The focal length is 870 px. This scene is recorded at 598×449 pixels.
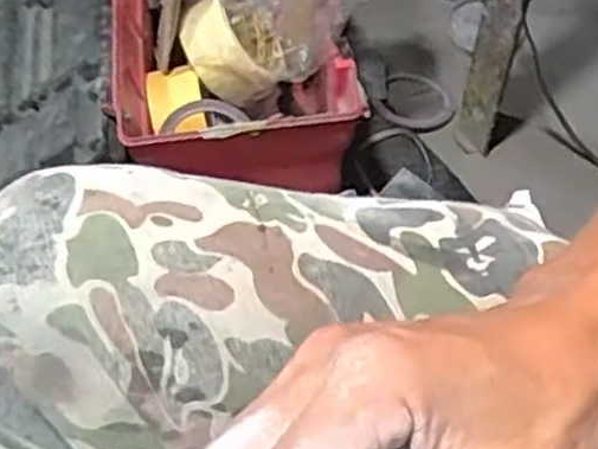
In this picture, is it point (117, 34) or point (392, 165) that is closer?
point (117, 34)

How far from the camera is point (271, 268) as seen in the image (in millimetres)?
317

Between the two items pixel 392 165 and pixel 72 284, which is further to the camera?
pixel 392 165

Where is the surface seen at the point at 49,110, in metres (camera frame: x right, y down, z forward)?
(-0.226, -0.103, 0.806)

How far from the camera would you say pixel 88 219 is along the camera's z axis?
308 mm

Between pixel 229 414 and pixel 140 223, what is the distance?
0.244 ft

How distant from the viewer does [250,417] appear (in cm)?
24.7

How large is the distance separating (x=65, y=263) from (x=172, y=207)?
0.142ft

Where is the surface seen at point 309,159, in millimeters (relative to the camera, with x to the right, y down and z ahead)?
(10, -56, 754)

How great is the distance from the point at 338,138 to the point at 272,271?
17.12 inches

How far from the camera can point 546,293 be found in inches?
10.94

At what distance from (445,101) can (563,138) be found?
0.132 m

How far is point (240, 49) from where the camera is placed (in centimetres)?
81.5

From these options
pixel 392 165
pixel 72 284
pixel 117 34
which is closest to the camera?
pixel 72 284

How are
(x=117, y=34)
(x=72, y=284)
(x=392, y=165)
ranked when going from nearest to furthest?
(x=72, y=284), (x=117, y=34), (x=392, y=165)

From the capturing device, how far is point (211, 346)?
30.5 centimetres

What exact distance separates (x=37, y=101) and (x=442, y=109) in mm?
416

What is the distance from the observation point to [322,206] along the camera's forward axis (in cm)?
35.0

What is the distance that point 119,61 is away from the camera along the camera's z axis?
30.16 inches

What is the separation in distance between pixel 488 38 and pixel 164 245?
57.7 centimetres

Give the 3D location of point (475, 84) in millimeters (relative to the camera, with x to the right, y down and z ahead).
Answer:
(177, -139, 867)

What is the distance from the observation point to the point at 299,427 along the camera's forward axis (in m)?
0.231
